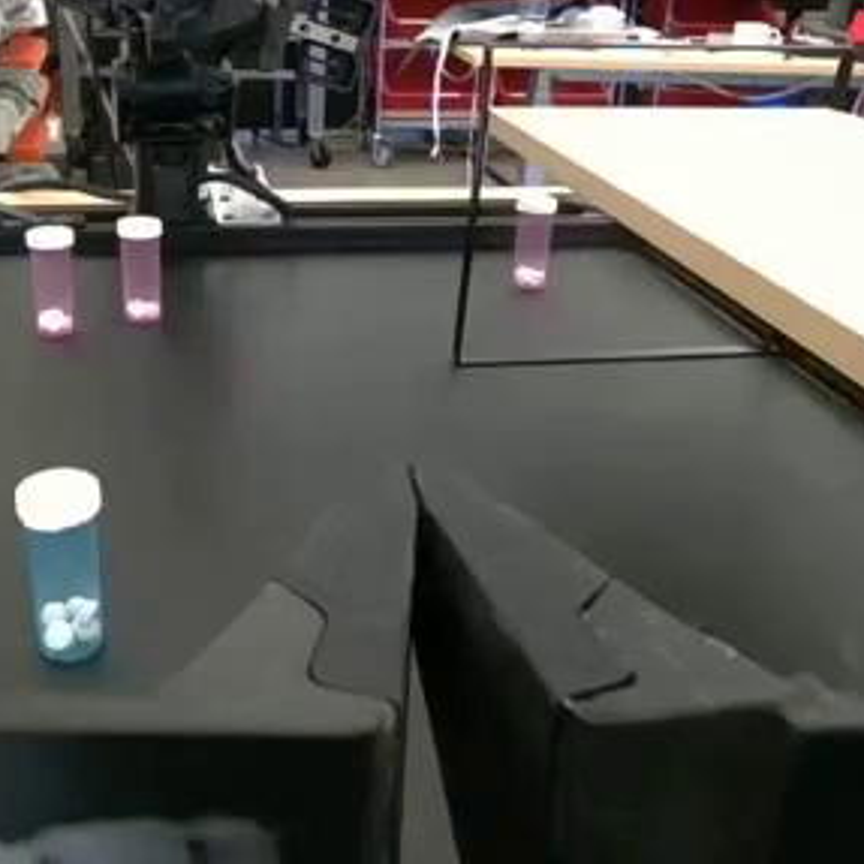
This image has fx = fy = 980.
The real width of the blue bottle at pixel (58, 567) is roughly 2.3 cm.
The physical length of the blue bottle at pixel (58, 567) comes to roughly 6.6 cm.
